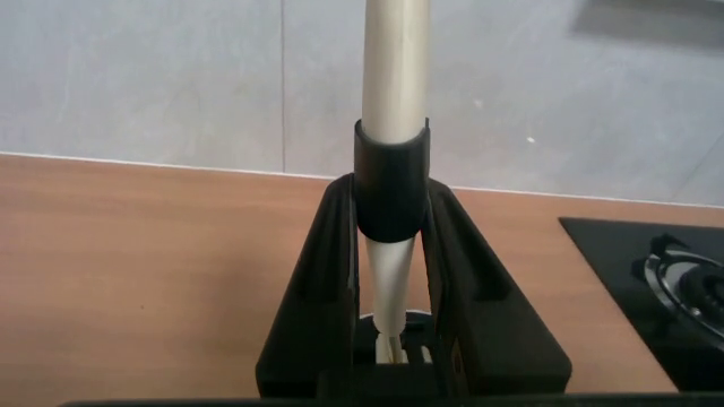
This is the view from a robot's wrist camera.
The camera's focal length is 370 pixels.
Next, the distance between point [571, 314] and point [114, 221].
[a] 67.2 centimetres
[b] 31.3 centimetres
a
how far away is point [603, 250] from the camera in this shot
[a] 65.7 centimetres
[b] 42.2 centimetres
a
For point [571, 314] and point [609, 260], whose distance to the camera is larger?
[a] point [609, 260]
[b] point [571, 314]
a
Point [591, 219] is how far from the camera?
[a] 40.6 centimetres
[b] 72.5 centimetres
b
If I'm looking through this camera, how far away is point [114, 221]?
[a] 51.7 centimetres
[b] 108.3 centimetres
a
